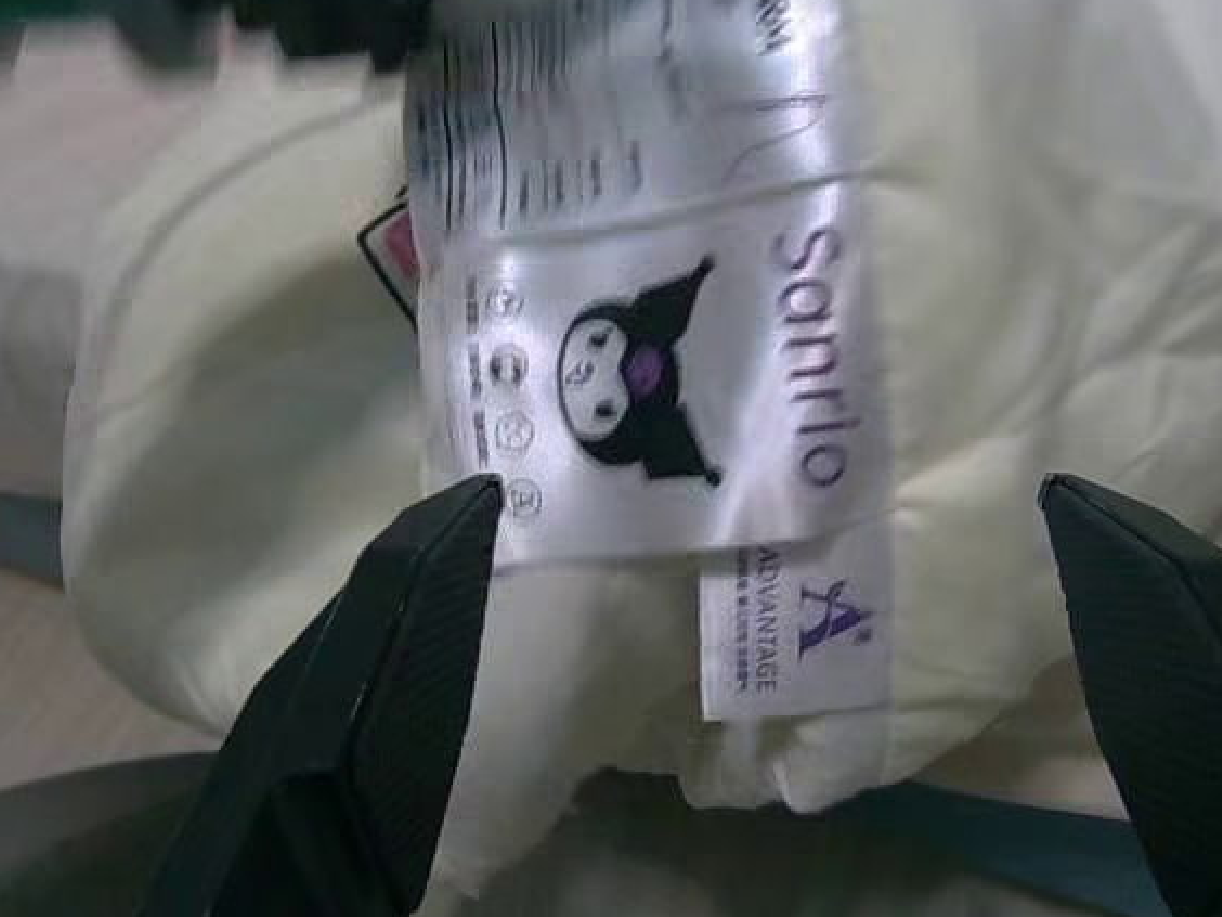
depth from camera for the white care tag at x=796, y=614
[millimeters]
about 153 millimeters
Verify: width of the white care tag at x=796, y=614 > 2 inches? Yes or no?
no
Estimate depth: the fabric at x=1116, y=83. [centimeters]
about 15.9 centimeters
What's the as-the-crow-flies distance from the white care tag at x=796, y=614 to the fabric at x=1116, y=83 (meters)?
about 0.112 meters
